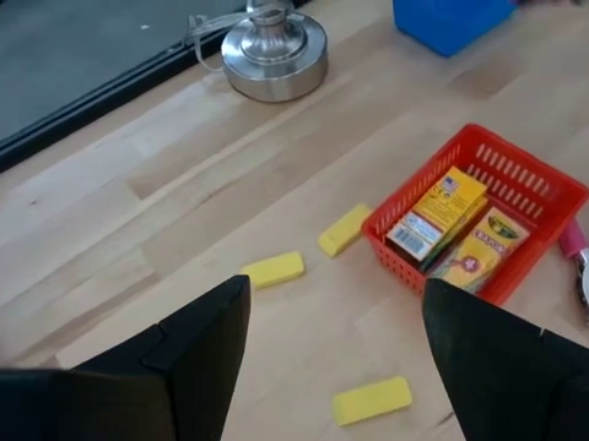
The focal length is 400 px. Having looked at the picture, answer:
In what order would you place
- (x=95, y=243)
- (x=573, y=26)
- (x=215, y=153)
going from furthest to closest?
(x=573, y=26)
(x=215, y=153)
(x=95, y=243)

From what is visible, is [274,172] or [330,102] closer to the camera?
[274,172]

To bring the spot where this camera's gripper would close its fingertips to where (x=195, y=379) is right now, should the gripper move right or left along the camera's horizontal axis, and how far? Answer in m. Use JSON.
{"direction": "left", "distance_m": 0.028}

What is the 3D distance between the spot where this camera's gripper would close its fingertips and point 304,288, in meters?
0.249

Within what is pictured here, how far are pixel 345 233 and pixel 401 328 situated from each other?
0.098 metres

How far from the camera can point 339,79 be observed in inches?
19.19

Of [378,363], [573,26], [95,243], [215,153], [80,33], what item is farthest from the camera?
[80,33]

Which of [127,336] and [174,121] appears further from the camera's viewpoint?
[174,121]

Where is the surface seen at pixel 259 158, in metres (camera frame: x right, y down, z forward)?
(-0.038, -0.067, 0.434)

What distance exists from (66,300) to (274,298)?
194 mm

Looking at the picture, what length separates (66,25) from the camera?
2.104 metres

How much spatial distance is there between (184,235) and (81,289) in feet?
0.349

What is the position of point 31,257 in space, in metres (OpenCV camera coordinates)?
(-0.261, 0.037, 0.393)

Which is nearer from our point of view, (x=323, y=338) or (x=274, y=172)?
(x=323, y=338)

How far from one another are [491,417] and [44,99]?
2.195m

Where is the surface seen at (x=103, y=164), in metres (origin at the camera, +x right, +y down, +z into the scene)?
(-0.214, -0.063, 0.447)

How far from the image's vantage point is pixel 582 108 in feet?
1.425

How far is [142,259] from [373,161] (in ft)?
0.831

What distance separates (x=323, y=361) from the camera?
322mm

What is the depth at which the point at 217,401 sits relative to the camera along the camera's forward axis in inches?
3.16

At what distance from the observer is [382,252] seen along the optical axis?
328 millimetres

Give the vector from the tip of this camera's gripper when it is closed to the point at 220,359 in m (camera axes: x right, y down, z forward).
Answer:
(-0.026, 0.008, -0.029)

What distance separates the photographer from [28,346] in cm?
34.8

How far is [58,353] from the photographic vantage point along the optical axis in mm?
342

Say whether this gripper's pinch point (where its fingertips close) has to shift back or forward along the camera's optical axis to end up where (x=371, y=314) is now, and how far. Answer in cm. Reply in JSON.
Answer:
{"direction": "forward", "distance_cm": 22.9}

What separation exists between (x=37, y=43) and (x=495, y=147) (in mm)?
2413

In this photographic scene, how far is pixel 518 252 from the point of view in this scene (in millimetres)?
338
